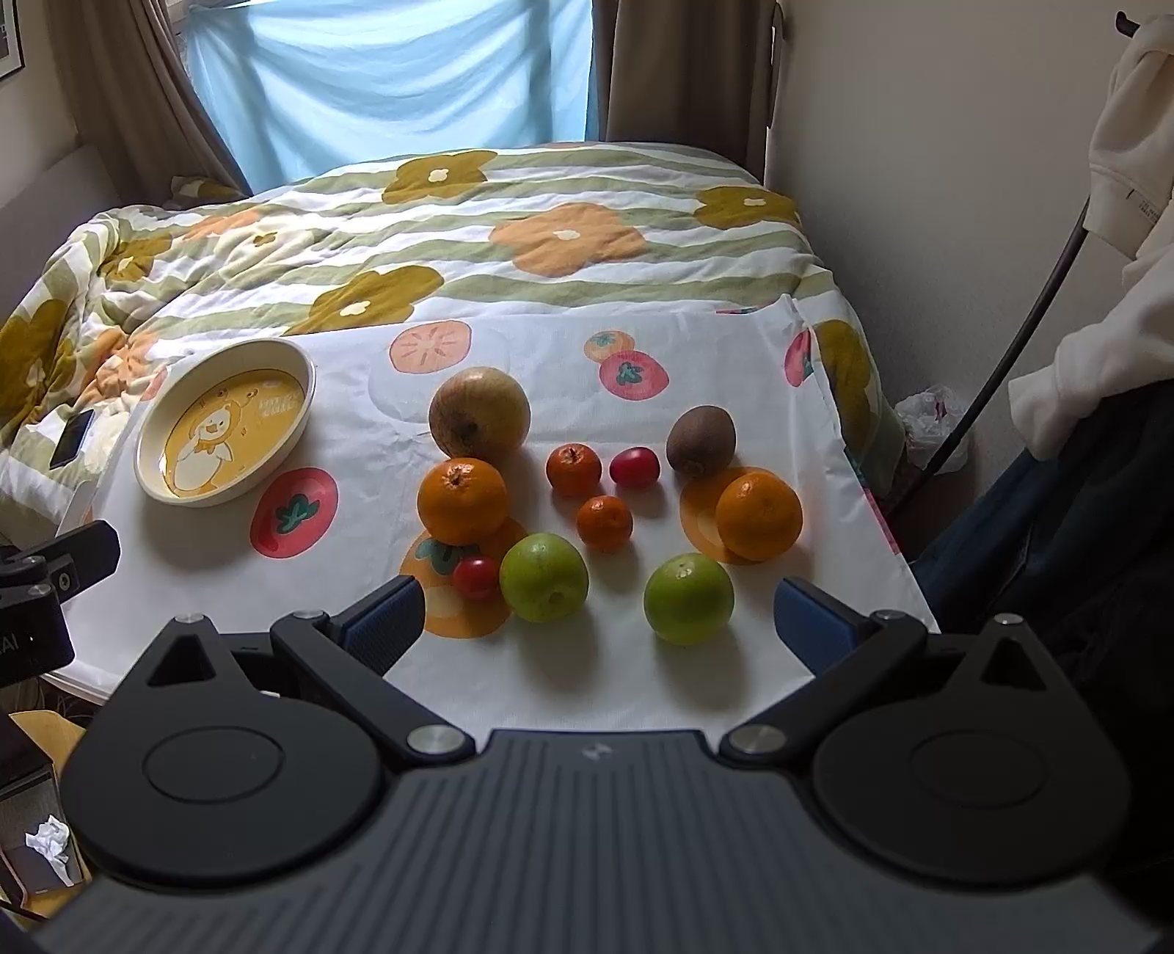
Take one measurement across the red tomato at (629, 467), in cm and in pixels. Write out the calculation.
Actual span ≈ 3.6 cm
Opposite edges: (609, 467), (660, 467)
Span in pixels = 660 - 609 = 51 px
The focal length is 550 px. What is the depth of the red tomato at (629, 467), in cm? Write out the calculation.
Distance from the camera = focal length · actual span / span in pixels = 550 · 3.6 / 51 = 38.8 cm
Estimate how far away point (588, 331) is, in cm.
51.3
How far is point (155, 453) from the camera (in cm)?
39.0
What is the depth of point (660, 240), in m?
0.980
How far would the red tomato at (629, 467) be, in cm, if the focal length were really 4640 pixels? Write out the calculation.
Distance from the camera = focal length · actual span / span in pixels = 4640 · 3.6 / 51 = 327.5 cm
